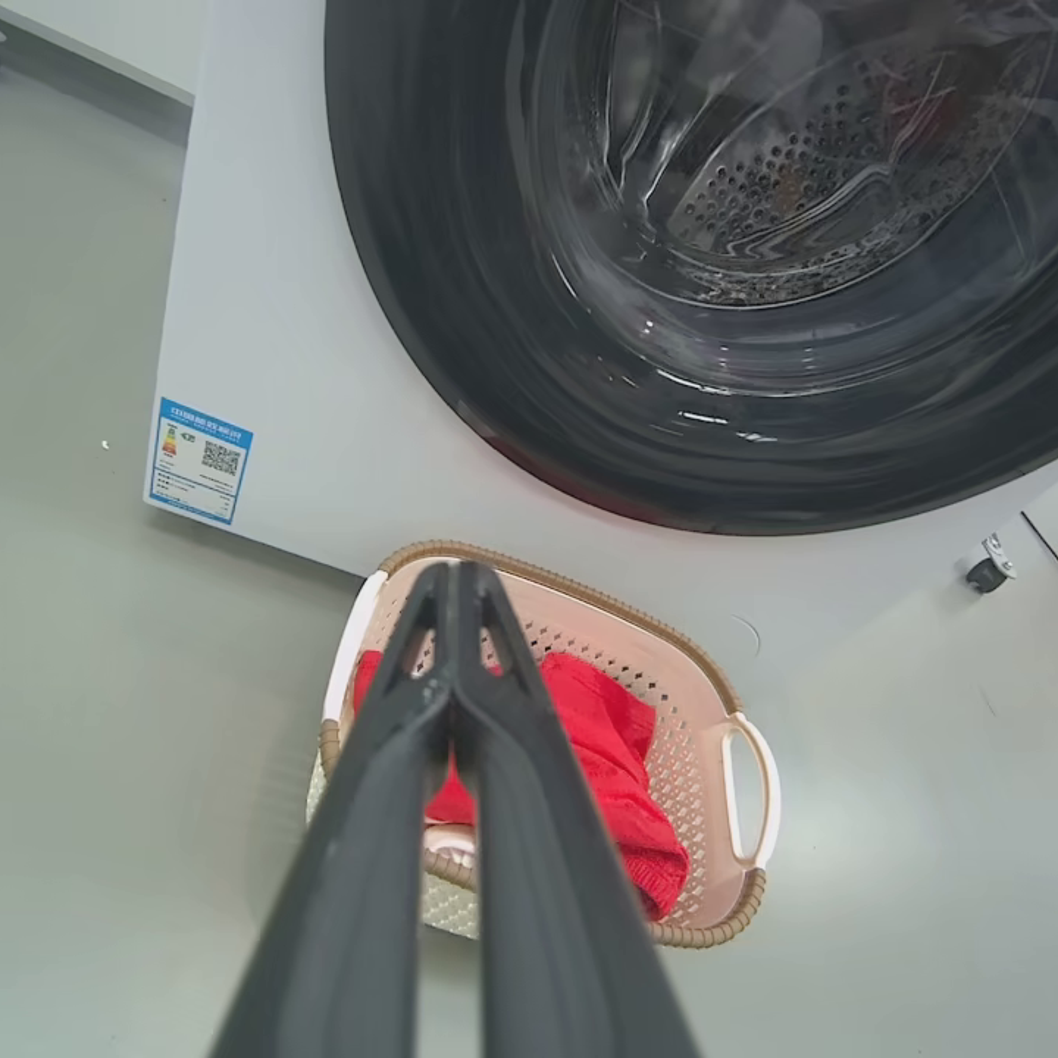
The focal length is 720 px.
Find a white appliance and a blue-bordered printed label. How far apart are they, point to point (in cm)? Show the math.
White appliance: at (313, 453), depth ≈ 53.2 cm
Blue-bordered printed label: at (203, 445), depth ≈ 53.9 cm
Difference in the image plane ≈ 8.5 cm
Depth difference = 53.9 − 53.2 = 0.7 cm
Straight-line distance = √(difference in the image plane² + depth difference²) = √(8.5² + 0.7²) = 8.5 cm
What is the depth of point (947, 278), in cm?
42.5
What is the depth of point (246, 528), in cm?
59.6
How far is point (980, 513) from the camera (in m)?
0.527
